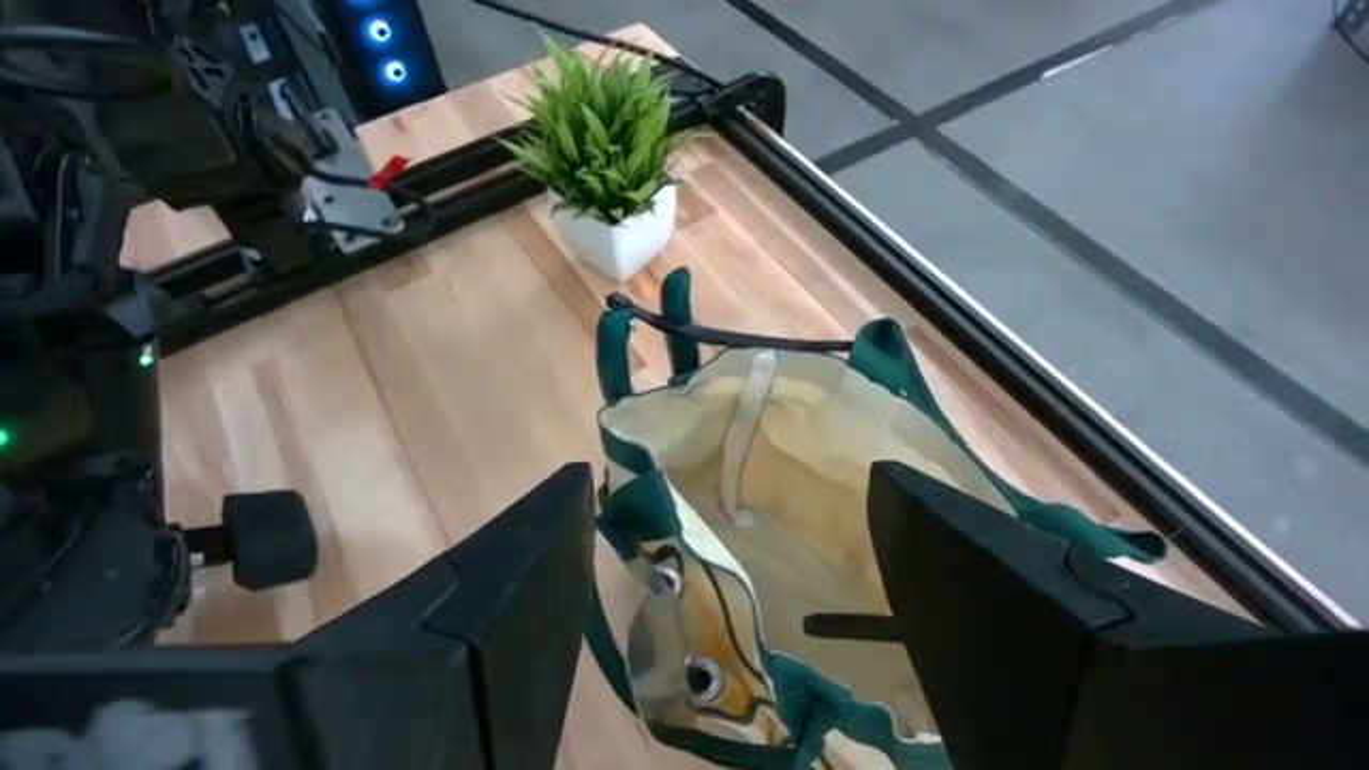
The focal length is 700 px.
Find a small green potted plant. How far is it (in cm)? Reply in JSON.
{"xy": [591, 148], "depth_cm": 42.0}
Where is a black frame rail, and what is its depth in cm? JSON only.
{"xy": [221, 285], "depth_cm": 51.0}
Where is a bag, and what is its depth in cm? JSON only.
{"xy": [743, 448], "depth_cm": 35.1}
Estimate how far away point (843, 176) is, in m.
1.850
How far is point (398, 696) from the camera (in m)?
0.046
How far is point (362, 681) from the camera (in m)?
0.042
